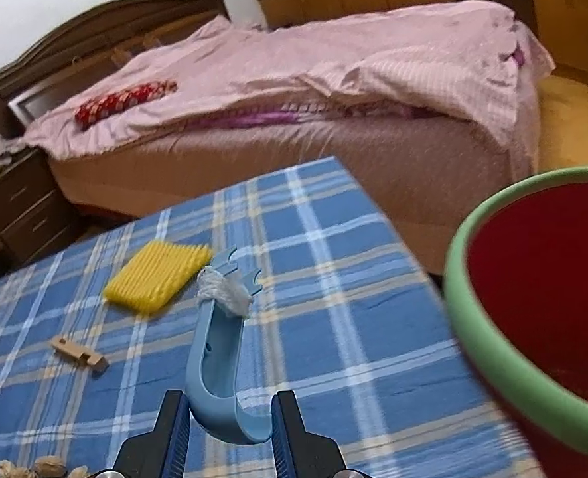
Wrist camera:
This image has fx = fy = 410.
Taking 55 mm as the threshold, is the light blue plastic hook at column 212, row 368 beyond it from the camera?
yes

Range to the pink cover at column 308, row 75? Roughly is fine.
about 942 mm

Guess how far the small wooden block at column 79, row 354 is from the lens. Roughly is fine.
about 279 mm

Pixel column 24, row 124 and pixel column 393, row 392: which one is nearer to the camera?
pixel column 393, row 392

